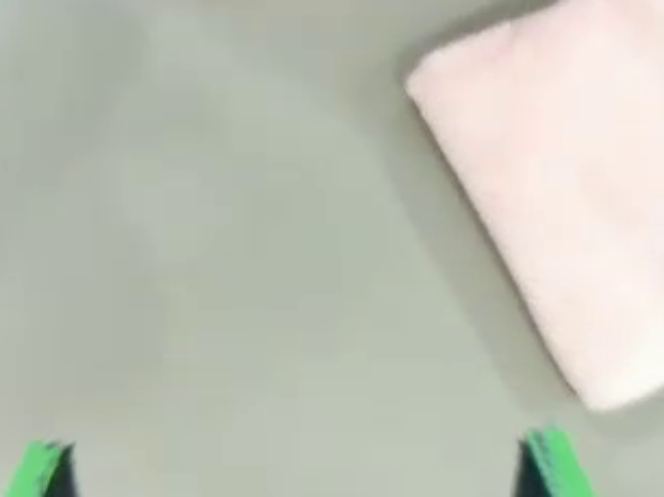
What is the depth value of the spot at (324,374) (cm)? 50.9 cm
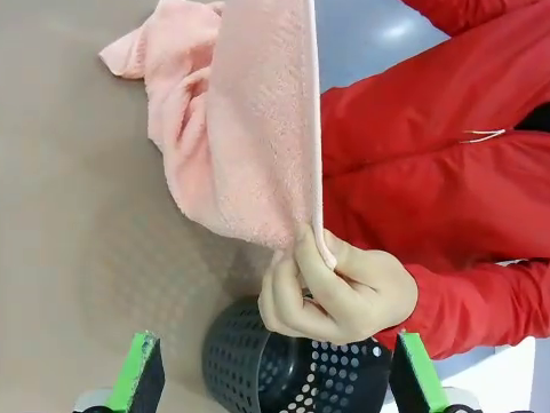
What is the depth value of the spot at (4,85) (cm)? 47.3 cm
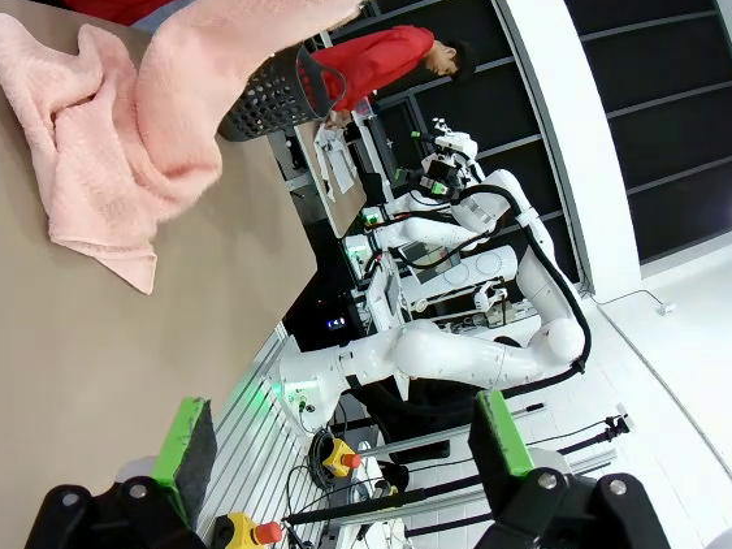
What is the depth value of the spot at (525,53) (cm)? 360.0 cm
